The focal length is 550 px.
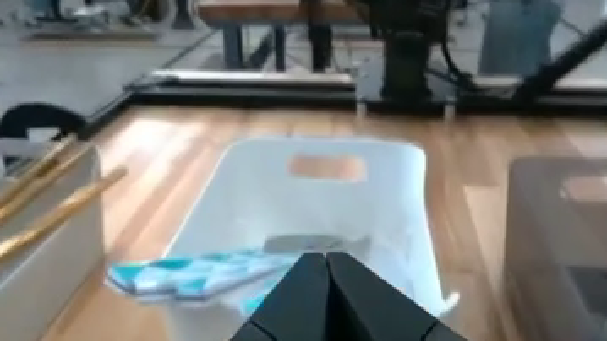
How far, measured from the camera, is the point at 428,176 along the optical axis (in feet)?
1.76

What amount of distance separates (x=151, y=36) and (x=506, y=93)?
483.0 cm

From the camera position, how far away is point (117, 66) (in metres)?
4.17

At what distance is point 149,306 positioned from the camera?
0.35m

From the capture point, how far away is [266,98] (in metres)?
0.73

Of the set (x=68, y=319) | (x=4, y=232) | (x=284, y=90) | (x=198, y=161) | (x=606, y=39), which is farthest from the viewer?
(x=284, y=90)

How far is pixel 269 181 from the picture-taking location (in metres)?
0.41

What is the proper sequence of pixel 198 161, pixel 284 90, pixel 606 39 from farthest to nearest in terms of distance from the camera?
1. pixel 284 90
2. pixel 606 39
3. pixel 198 161

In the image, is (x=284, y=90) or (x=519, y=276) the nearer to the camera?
(x=519, y=276)

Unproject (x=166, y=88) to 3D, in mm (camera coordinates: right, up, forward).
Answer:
(-194, 116, 771)

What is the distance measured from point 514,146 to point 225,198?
0.37 m

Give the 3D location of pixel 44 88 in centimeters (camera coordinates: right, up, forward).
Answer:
(-176.7, 56.0, 367.1)

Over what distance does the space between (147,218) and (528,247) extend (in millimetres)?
300

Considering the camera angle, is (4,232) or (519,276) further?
(4,232)

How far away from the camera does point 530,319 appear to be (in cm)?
32.1

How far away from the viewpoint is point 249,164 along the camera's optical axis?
0.41 metres

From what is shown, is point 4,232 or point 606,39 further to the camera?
point 606,39

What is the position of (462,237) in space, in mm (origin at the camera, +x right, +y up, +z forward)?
(125, -53, 435)

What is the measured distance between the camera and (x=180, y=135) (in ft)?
2.12

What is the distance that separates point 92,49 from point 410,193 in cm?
485.4

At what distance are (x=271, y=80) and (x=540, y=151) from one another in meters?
0.38

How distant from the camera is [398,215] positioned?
1.342 ft

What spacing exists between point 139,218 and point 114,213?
0.091ft
